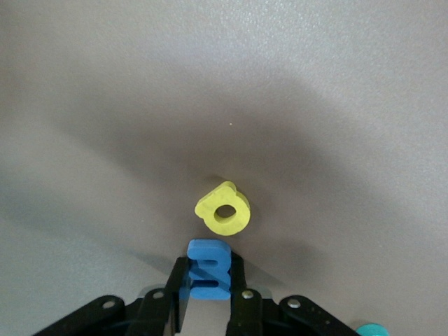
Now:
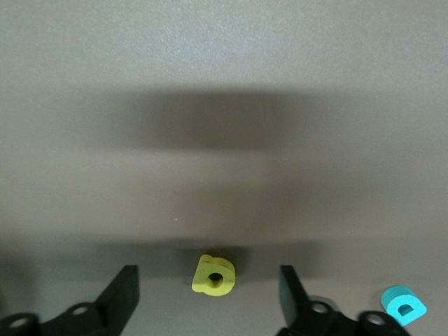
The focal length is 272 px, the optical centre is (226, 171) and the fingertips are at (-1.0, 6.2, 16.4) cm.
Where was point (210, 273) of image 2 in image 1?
[226, 204]
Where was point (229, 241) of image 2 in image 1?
[262, 180]
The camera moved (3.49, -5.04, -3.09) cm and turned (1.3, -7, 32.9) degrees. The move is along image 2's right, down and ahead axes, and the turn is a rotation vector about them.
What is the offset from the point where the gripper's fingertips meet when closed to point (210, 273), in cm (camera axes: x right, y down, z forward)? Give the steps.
In image 1: (226, 204)
Lens distortion: small
With the camera's turn undone = (226, 204) rotated by (-1.3, 7, -32.9) degrees = (278, 196)
Parallax in y = 196 − 273 = -77 px
Pixels from centre = 196 − 171 = 25 px
Depth = (focal length × move down − pixels from centre × move ahead) ÷ parallax = (272 × (-5.04) − 25 × (-3.09)) ÷ (-77) = (-1370.88 − (-77.25)) ÷ (-77) = -1293.63 ÷ (-77) = 16.8 cm
Right of the camera = (x − centre x) × depth ÷ focal length = (210 − 226) × 16.8 ÷ 272 = -1.0 cm
Down from the camera = (y − centre y) × depth ÷ focal length = (273 − 171) × 16.8 ÷ 272 = 6.3 cm
From the fingertips = (right, down, depth) − fingertips = (-1.0, 6.3, 16.8) − (-1.0, 6.2, 16.4) = (0.0, 0.1, 0.4) cm
Would the fingertips close on that exact spot? yes
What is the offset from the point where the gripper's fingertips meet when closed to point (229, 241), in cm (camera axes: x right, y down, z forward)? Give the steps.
In image 1: (262, 180)
Lens distortion: small
With the camera's turn undone = (262, 180) rotated by (-1.3, 7, -32.9) degrees = (296, 155)
Parallax in y = 155 − 241 = -86 px
Pixels from centre = 155 − 171 = -16 px
Depth = (focal length × move down − pixels from centre × move ahead) ÷ parallax = (272 × (-5.04) − (-16) × (-3.09)) ÷ (-86) = (-1370.88 − 49.44) ÷ (-86) = -1420.32 ÷ (-86) = 16.5 cm
Right of the camera = (x − centre x) × depth ÷ focal length = (229 − 226) × 16.5 ÷ 272 = 0.2 cm
Down from the camera = (y − centre y) × depth ÷ focal length = (241 − 171) × 16.5 ÷ 272 = 4.2 cm
From the fingertips = (right, down, depth) − fingertips = (0.2, 4.2, 16.5) − (-1.0, 6.2, 16.4) = (1.2, -2.0, 0.1) cm
Would the fingertips close on that exact spot? no
